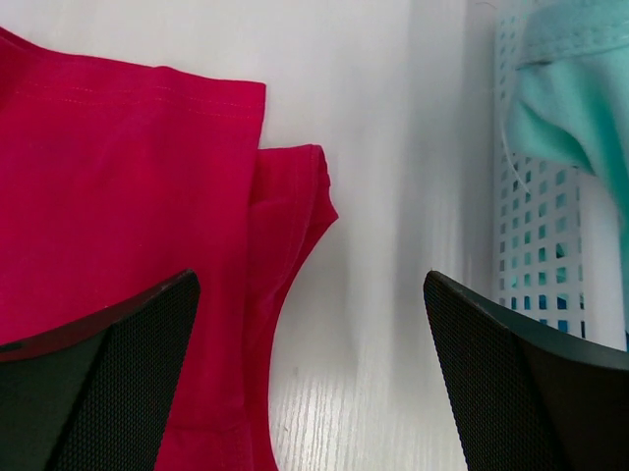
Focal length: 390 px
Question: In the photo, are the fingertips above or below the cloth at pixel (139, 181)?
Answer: Below.

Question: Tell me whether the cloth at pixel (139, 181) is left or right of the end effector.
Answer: Left.

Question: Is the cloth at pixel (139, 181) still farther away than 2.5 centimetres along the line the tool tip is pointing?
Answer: Yep.

